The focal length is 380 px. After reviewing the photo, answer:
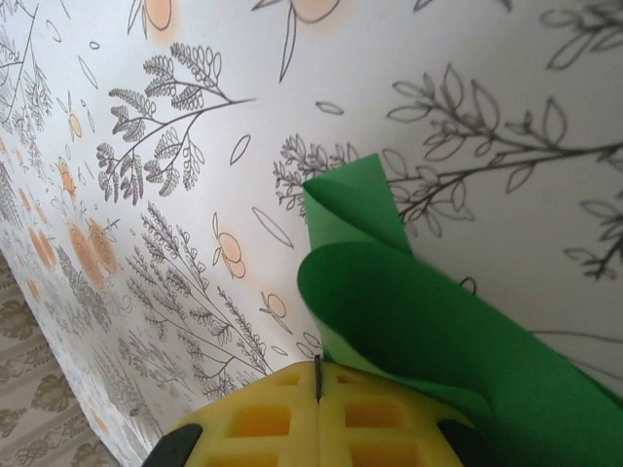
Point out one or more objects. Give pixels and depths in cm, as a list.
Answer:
- paper (409, 311): 6.8 cm

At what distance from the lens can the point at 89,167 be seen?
159mm

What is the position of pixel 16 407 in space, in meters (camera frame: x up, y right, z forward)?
(-0.281, -0.482, 0.608)

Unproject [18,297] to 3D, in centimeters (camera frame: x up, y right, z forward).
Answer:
(-10.6, -48.9, 61.9)

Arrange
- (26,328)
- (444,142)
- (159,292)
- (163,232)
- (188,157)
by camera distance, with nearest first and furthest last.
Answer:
(444,142)
(188,157)
(163,232)
(159,292)
(26,328)

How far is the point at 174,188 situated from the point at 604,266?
0.339 feet

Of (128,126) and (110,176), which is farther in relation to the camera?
(110,176)

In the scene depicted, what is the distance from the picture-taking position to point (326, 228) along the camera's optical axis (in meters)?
0.074

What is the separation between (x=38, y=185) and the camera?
0.783 feet

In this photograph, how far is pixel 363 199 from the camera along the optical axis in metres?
0.066

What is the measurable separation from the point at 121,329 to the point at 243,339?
14.6 cm

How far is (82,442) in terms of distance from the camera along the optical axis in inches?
26.13

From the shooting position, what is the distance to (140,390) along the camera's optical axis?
25.5 cm

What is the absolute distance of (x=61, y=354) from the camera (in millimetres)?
538

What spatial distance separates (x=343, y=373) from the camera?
81 millimetres

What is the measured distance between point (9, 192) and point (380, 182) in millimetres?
383

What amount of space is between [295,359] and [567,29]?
89 mm

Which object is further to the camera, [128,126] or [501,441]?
[128,126]
